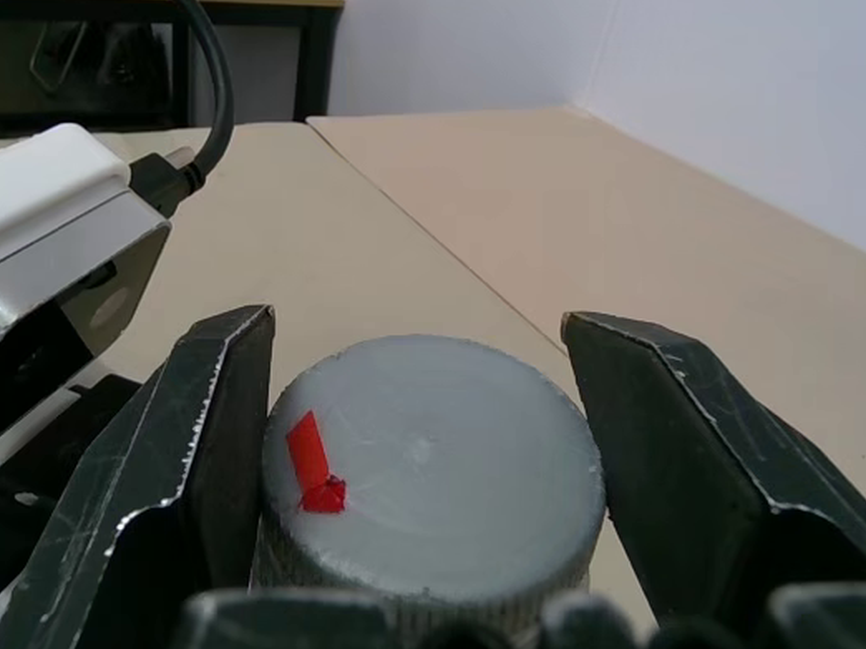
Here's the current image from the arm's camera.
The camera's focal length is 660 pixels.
Prompt: From where this photo was taken, how far away is the grey lid (meters)?
Response: Roughly 0.08 metres

Prompt: Please work out how wide the grey lid is. Give it in meters.
Response: Roughly 0.04 metres

